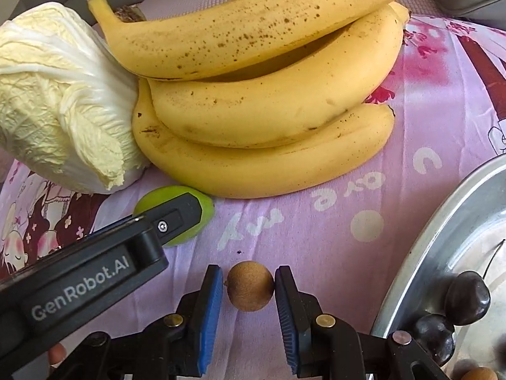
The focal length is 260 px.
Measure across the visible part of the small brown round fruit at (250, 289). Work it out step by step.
Physical size ≈ 2.6 cm
Endpoints: (244, 260), (256, 311)
Size in the image = √((256 - 244)² + (311 - 260)²) = 52 px
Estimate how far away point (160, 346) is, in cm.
6.5
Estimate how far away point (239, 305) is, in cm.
12.0
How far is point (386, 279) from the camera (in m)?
0.115
